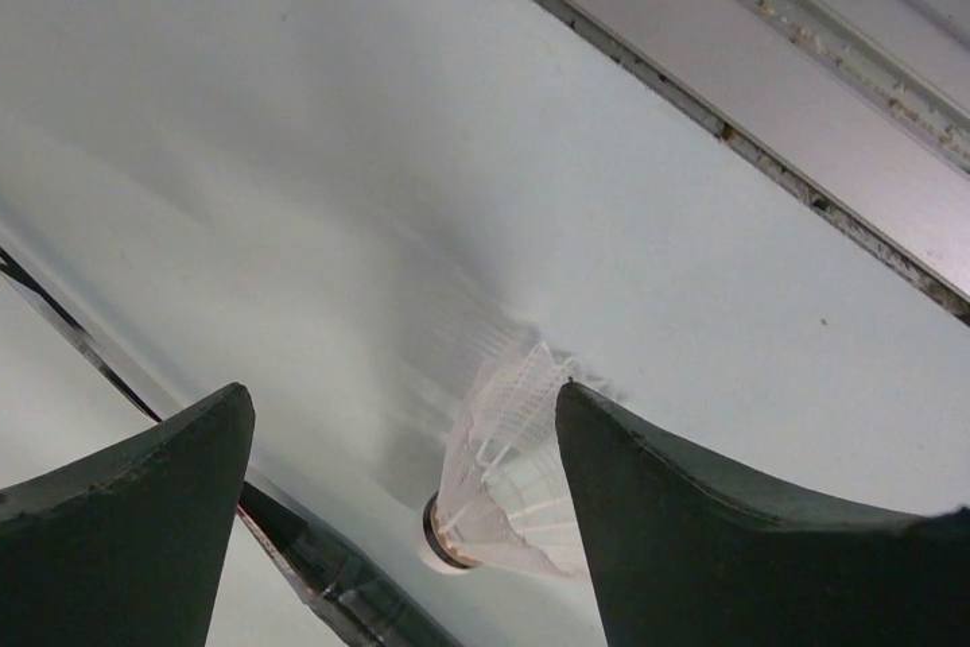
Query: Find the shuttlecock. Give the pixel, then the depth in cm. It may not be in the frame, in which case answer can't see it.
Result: (497, 475), 18.4 centimeters
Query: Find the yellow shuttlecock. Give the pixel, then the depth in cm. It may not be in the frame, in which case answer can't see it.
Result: can't see it
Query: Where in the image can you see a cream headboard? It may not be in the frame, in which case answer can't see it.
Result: can't see it
